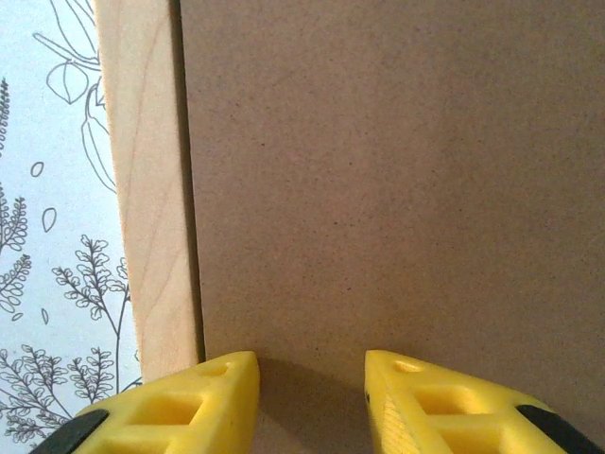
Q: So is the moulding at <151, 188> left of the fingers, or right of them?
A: left
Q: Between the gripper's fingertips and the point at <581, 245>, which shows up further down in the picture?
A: the gripper's fingertips
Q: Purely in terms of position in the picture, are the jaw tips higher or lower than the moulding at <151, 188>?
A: lower
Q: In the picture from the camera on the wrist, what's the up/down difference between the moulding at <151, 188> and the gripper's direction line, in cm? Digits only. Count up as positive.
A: 4.4
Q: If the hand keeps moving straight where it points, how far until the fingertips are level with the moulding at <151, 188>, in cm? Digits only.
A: 1.0
